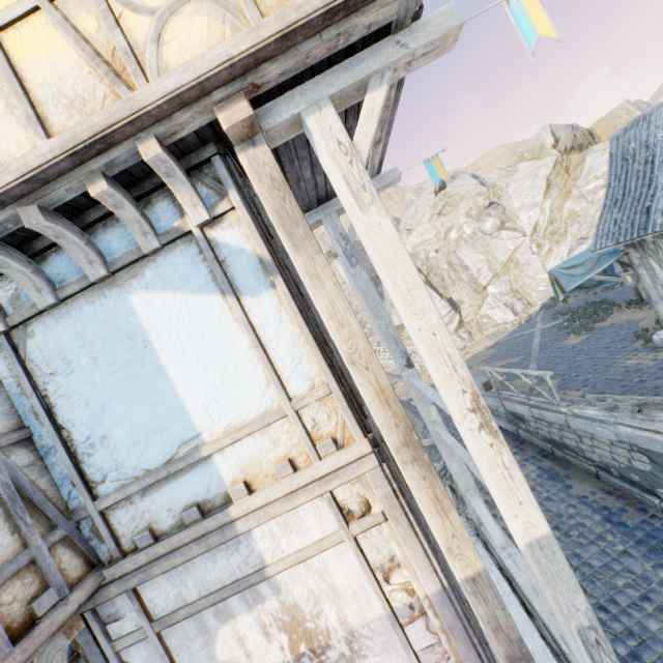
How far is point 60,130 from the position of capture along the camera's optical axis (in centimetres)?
231

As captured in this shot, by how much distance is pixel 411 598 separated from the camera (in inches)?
115

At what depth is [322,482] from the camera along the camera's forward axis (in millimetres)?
2863

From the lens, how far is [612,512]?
8062 millimetres

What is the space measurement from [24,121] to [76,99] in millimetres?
399

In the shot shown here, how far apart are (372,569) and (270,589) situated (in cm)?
93

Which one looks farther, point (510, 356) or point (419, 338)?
point (510, 356)

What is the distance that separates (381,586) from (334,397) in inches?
68.0

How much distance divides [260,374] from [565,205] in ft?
111

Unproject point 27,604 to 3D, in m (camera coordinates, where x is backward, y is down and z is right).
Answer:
(-2.43, 2.00, -2.23)

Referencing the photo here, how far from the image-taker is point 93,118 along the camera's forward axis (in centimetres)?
225

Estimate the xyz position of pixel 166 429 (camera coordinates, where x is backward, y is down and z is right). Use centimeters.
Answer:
(-295, 87, -147)

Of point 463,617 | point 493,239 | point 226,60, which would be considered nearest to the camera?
point 226,60

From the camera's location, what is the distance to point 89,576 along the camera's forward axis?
2.84 metres

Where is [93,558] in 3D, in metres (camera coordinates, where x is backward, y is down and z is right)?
(-2.94, 2.02, -2.11)

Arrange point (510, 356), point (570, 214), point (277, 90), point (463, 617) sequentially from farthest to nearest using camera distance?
point (570, 214), point (510, 356), point (463, 617), point (277, 90)

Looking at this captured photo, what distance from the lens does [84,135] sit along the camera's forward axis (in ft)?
7.39

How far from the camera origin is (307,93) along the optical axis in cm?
265

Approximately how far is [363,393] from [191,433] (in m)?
1.58

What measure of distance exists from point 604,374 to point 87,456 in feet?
41.5

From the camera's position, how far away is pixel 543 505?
9.02 meters

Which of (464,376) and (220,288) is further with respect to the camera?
(220,288)
